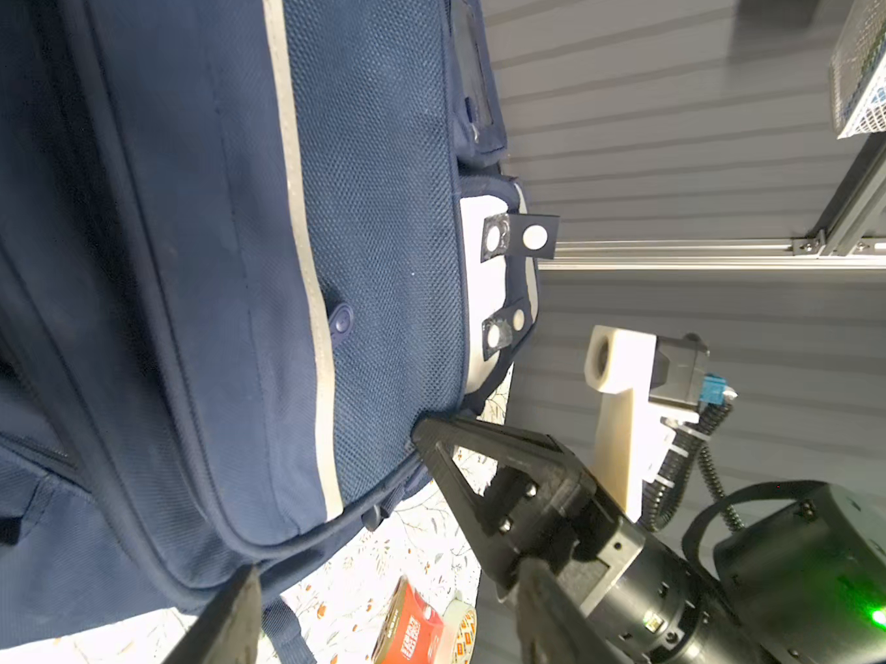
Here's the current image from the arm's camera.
Input: To line the hand up with the bag @ (123, 214), how far left or right, and how far up or down in cm? Roughly is fine. Tell me briefly.
Output: Shift 6 cm to the left and 6 cm up.
Input: How far does the hand have to reach forward to get level with the bag @ (123, 214) in cm? Roughly is fine. Tell me briefly.
Output: Looks like 5 cm.
